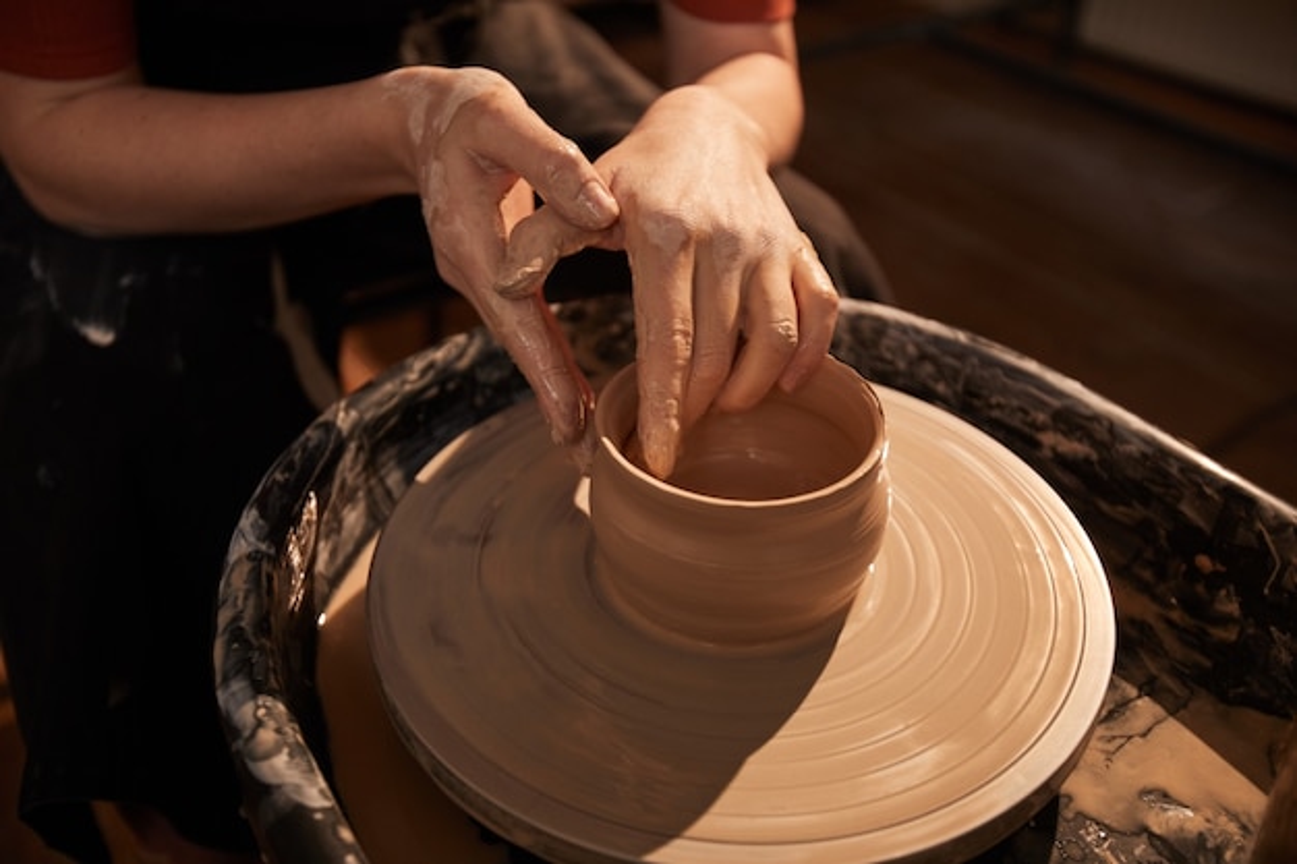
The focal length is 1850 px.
<question>How far away from the viewer does the clay pot sit? No need to be exact.</question>
<answer>Approximately 708 mm.</answer>
<question>Could you tell me whether the clay pot would fit into a gap 72 mm wide? True or false?</question>
<answer>False.</answer>
